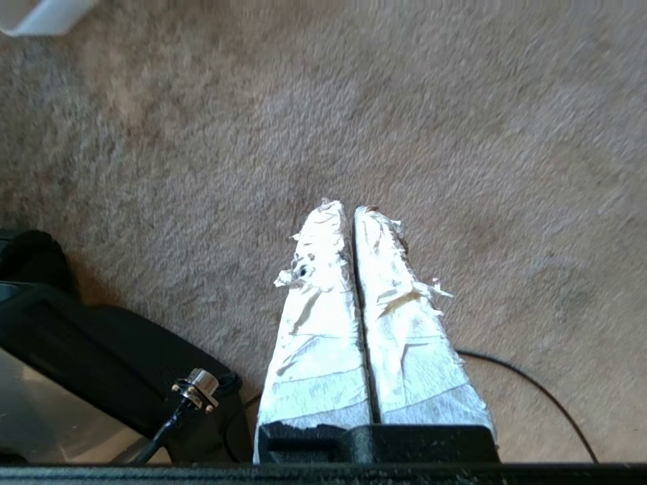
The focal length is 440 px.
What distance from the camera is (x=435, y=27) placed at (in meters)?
0.45

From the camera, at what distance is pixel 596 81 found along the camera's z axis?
47.0 cm

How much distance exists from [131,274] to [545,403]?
572 millimetres

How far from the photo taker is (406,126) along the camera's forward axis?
0.48 metres

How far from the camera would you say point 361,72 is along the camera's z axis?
0.46 metres

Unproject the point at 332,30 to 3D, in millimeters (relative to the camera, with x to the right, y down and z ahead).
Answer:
(9, -221, 450)

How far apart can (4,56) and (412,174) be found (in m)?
0.46

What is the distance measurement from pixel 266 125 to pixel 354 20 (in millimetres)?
142

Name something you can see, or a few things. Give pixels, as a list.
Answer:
- thin cable (528, 378)

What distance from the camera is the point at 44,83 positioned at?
45.8cm

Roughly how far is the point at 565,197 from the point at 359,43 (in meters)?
0.29

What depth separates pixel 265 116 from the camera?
0.47 metres

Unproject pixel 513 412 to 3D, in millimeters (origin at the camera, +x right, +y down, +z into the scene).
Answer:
(259, 233, 593)

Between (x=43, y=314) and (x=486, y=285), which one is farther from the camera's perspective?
(x=486, y=285)

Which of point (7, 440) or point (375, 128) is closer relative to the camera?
point (7, 440)

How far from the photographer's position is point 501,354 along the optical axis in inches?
22.22

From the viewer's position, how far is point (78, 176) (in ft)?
1.60
